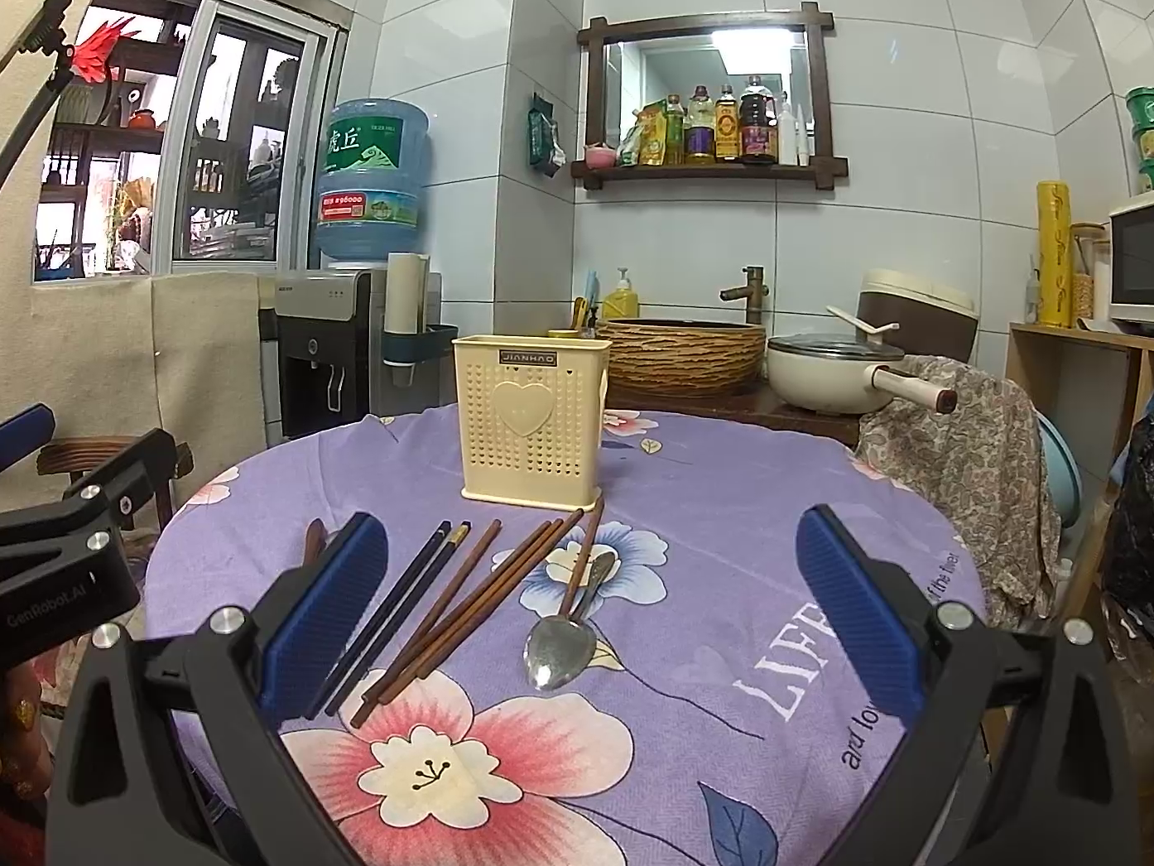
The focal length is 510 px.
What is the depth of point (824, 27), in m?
1.077
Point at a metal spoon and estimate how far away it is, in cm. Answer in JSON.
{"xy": [560, 647], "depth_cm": 25.2}
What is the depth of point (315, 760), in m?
0.147
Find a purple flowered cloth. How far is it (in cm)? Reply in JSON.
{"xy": [720, 740], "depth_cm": 17.9}
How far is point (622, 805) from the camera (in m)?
0.145
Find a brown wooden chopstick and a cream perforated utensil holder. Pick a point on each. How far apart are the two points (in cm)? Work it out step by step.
Brown wooden chopstick: at (592, 523), depth ≈ 42.5 cm
Cream perforated utensil holder: at (527, 396), depth ≈ 44.7 cm
Difference in the image plane ≈ 12.3 cm
Depth difference = 44.7 - 42.5 = 2.2 cm
Distance = √(difference in the image plane² + depth difference²) = √(12.3² + 2.2²) = 12.5 cm
